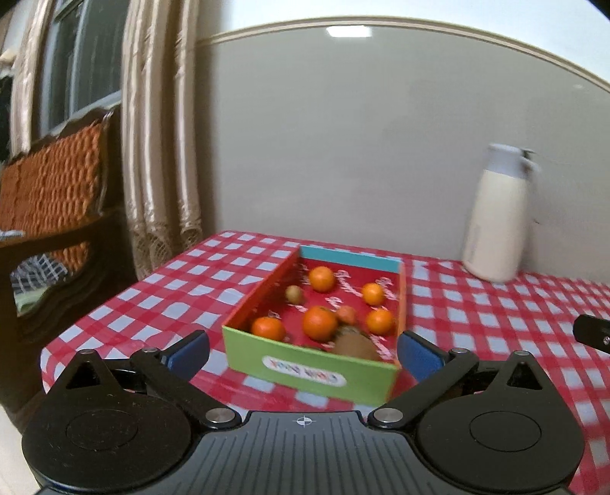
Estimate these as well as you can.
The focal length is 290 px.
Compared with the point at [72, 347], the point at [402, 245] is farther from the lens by 37.5 cm.
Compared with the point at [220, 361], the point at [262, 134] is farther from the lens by 37.2 cm.
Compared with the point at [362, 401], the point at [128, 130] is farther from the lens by 35.1 cm.
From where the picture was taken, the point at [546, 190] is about 48.1 cm away.
